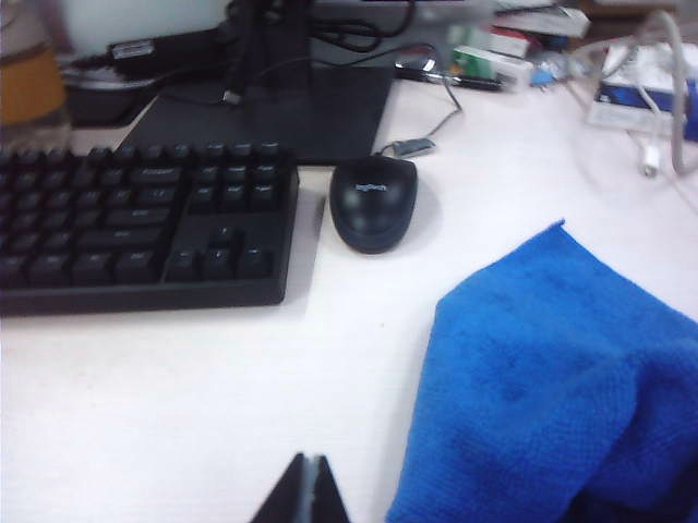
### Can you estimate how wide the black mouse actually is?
Something like 0.056 m.

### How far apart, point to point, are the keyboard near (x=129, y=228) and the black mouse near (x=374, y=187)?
~0.155 m

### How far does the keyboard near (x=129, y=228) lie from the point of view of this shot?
That's 0.304 m.

